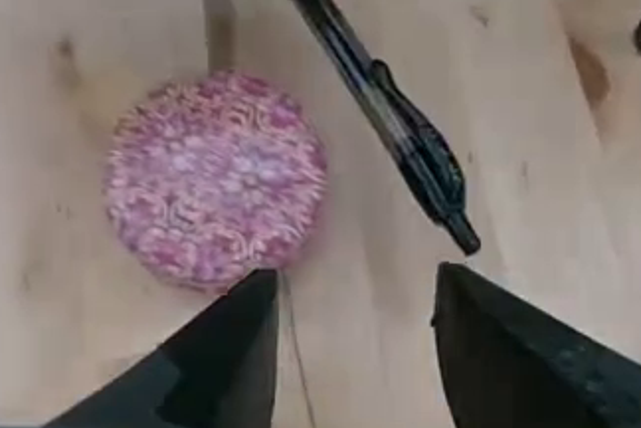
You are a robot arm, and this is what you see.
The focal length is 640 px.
**For a straight-on approach to the small pink patterned pot @ (218, 155), what lateral and vertical repositioning does the gripper need first? Report lengths in inches.**
1.2 left; 0.0 up

**What forward advance puts the fingertips level with the small pink patterned pot @ (218, 155)? Report lengths in inches. Just the number.**
2.7

